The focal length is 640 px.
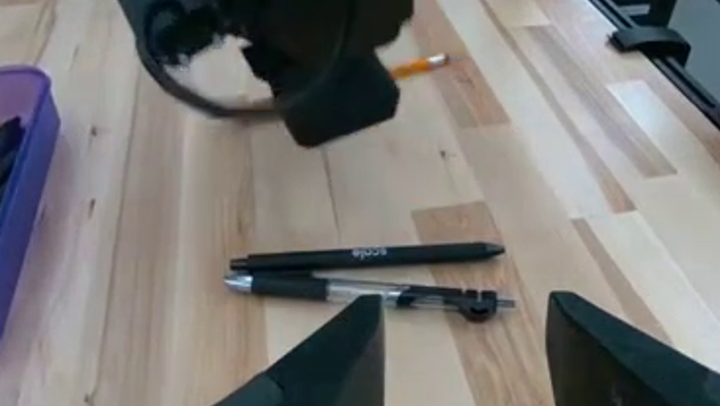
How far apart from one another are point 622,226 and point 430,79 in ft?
0.630

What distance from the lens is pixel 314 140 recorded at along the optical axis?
0.338 m

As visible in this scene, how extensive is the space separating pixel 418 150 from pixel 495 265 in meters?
0.110

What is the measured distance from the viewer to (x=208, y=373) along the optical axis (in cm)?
29.5

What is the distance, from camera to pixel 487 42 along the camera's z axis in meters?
0.525

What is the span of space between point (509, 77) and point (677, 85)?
0.132 meters

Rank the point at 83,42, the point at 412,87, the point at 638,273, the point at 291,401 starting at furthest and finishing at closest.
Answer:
the point at 83,42 > the point at 412,87 > the point at 638,273 > the point at 291,401

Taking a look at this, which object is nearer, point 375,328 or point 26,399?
point 375,328

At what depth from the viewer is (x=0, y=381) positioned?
0.296m

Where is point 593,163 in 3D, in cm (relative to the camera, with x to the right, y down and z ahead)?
(15.3, -2.6, 40.3)

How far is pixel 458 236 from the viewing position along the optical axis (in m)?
0.357

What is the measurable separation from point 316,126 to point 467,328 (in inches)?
5.04

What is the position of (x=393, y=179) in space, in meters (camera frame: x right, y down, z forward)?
(0.022, -0.015, 0.396)

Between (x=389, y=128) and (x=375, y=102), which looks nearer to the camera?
(x=375, y=102)

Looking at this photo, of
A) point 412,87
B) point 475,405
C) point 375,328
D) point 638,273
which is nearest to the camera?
point 375,328

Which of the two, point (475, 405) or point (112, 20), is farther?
point (112, 20)

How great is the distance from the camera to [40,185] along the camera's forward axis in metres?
0.383

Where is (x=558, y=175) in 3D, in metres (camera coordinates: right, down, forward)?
(0.126, -0.017, 0.395)

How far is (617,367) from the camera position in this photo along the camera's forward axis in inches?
2.99

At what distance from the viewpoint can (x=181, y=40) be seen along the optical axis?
0.323 metres

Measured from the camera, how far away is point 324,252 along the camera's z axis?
1.113 ft

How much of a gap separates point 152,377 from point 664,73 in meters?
0.428

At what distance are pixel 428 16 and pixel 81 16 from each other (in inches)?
11.78
